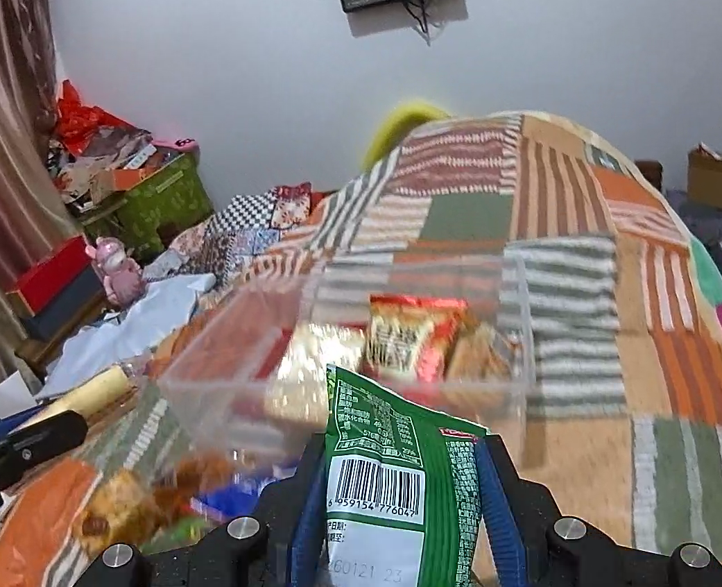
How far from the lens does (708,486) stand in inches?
6.91

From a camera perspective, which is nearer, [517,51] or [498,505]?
[498,505]

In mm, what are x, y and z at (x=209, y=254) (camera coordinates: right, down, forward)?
(-417, -114, 1133)

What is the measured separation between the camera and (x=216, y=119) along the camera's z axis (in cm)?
171.3

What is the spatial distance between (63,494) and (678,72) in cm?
189.8

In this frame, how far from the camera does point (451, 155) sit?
0.624 meters

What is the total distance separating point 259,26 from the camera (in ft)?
4.677

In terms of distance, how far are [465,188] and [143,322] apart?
2.353ft

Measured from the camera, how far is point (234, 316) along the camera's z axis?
14.87 inches

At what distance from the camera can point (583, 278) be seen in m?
0.393

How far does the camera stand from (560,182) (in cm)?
52.7

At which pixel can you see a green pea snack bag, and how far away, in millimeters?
(393, 480), 92 millimeters

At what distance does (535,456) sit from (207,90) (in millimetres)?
1889

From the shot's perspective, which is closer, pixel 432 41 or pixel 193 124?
pixel 432 41

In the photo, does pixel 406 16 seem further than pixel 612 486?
Yes

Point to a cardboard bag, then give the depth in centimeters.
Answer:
(715, 178), 99.5 centimeters

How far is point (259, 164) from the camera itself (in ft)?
5.916

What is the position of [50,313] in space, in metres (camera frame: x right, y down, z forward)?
(-0.897, 0.025, 0.996)

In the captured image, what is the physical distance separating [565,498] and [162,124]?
211.9cm
